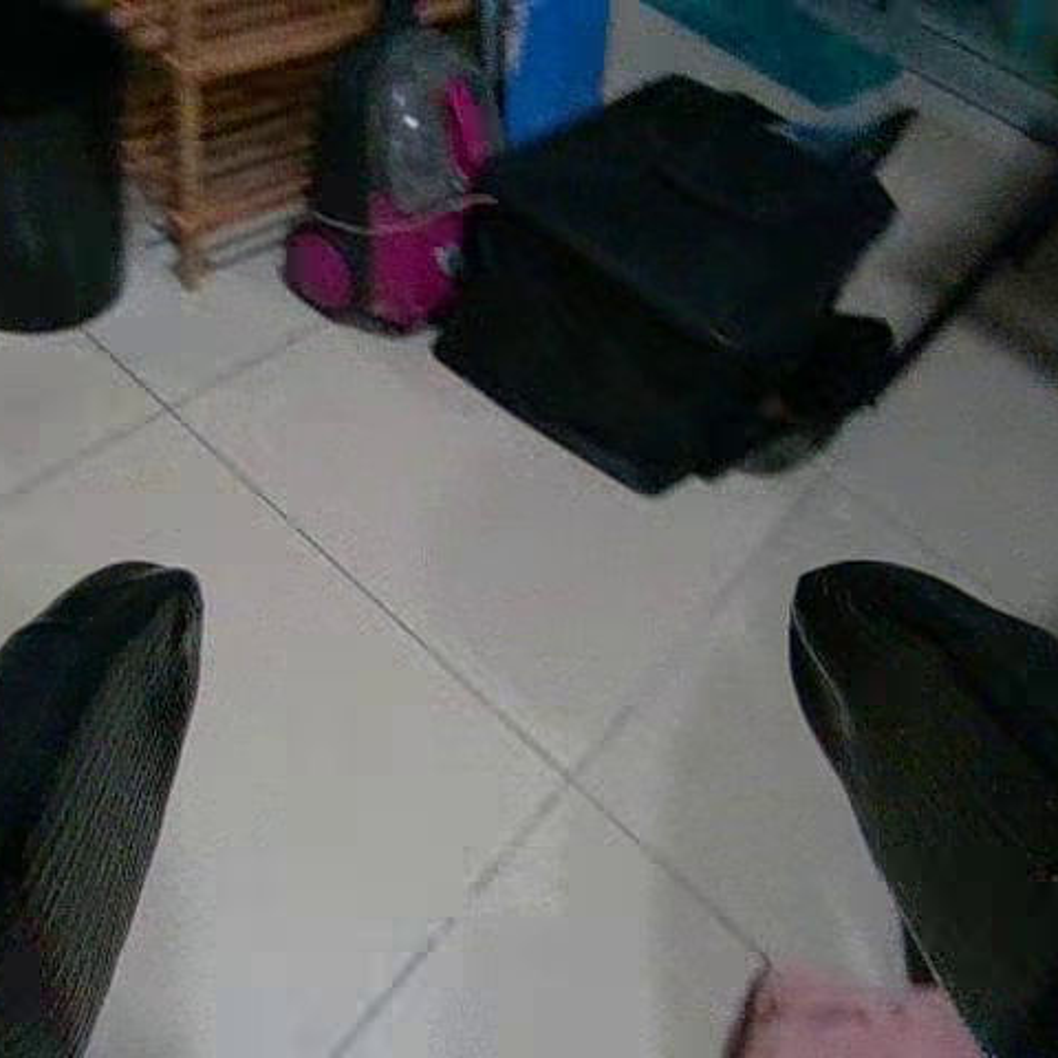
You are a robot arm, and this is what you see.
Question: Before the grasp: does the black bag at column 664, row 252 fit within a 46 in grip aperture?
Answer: Yep

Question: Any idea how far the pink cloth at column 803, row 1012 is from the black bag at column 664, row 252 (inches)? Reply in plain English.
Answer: Estimated: 26.8 in.

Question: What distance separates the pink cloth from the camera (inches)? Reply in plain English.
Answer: Its depth is about 25.9 in.

